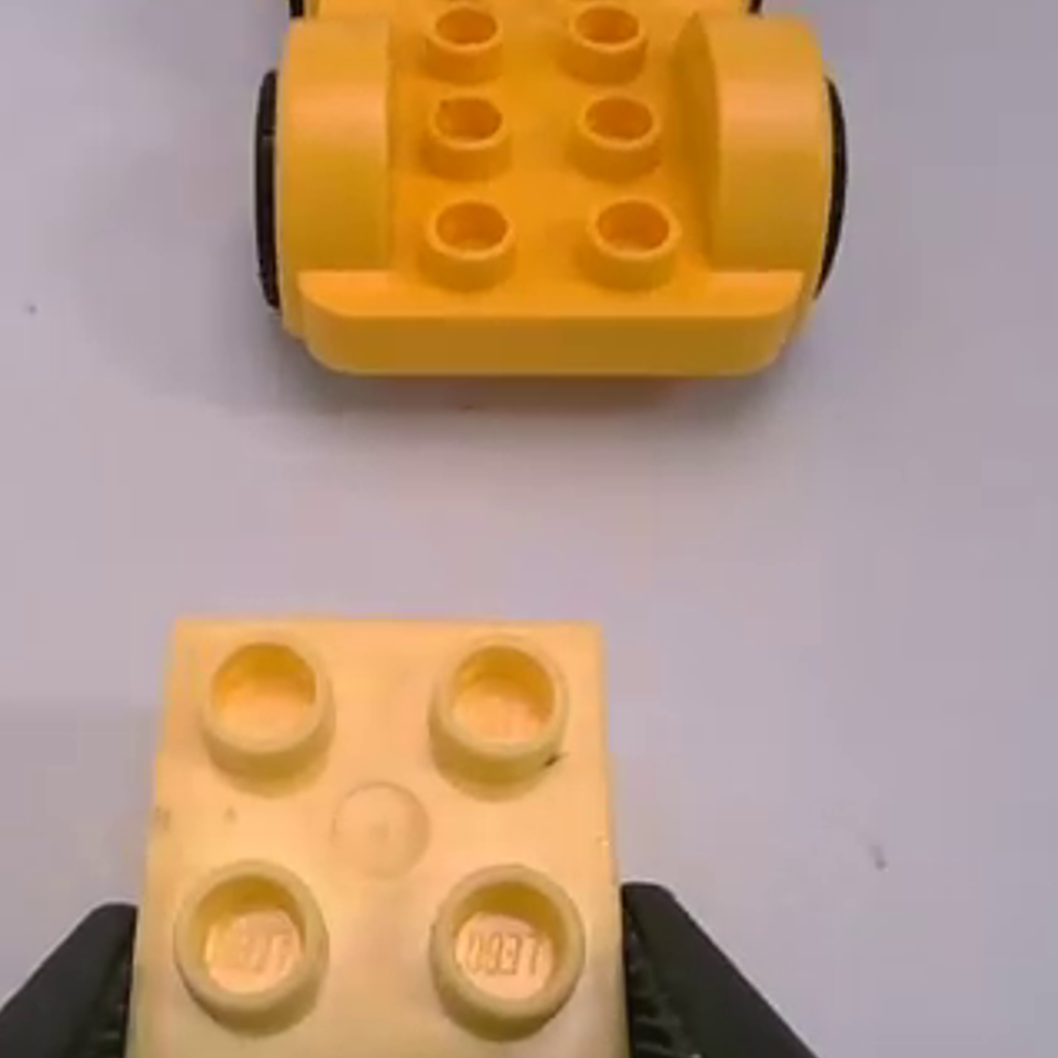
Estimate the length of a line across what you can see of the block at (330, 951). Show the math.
Actual size ≈ 3.2 cm
Opposite edges: (138, 951), (620, 951)
Apparent size = 620 − 138 = 482 px
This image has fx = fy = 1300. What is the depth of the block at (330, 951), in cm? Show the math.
Depth = focal length × actual size / apparent size = 1300 × 3.2 / 482 = 8.6 cm
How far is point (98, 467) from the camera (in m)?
0.145
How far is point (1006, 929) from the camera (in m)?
0.114
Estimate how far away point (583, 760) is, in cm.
9.3
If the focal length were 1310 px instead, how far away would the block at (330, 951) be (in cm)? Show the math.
Depth = focal length × actual size / apparent size = 1310 × 3.2 / 482 = 8.7 cm
